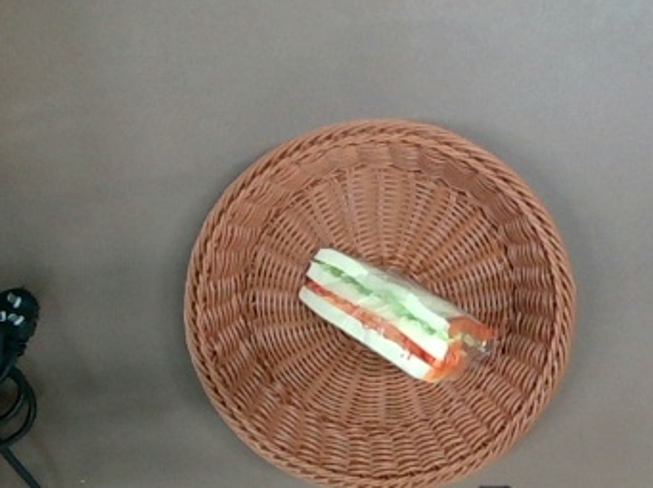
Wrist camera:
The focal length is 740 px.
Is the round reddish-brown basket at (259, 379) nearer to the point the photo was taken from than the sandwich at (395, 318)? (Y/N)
N
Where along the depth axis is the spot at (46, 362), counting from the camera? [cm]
approx. 64.2 cm
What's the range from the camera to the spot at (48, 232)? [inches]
approx. 24.3 in
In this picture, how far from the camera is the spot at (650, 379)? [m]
approx. 0.615 m
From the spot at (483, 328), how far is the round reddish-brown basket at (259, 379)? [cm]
approx. 18.6 cm
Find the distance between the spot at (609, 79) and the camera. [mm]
approx. 566 mm
